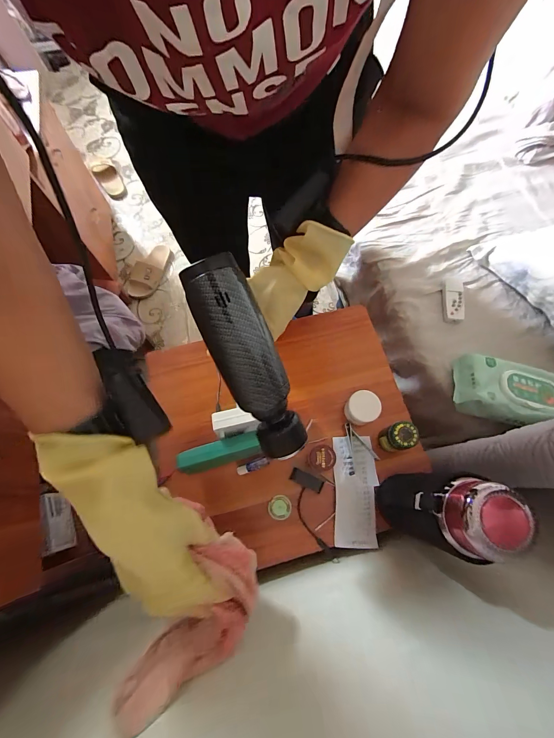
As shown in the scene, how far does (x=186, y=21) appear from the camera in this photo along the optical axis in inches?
6.30

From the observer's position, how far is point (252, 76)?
222 millimetres

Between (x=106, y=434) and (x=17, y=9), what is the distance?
331 millimetres

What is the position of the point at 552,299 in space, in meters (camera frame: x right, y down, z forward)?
(0.527, -0.133, 0.584)

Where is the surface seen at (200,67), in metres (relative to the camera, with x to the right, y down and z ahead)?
(-0.048, -0.188, 0.195)

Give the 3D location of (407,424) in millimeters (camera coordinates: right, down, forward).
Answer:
(199, 85, 466)

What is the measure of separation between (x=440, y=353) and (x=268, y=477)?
0.41 meters

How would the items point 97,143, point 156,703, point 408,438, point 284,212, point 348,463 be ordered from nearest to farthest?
point 156,703, point 408,438, point 348,463, point 284,212, point 97,143

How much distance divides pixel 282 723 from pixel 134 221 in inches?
62.16

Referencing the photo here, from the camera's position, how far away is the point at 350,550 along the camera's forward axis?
466mm

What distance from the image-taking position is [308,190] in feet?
1.78

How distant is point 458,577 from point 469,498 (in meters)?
0.14

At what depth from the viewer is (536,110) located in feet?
2.62

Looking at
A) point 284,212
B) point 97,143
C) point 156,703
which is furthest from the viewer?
point 97,143

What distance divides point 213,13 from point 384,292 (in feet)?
1.98

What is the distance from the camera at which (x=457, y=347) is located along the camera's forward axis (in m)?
0.61

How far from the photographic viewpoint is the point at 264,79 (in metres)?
0.23

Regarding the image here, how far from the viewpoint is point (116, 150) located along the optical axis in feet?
5.06

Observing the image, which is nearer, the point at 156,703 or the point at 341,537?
the point at 156,703

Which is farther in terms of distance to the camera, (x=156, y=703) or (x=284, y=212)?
(x=284, y=212)

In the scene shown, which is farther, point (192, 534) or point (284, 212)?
point (284, 212)

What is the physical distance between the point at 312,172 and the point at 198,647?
685mm

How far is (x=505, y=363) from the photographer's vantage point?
53.8 centimetres
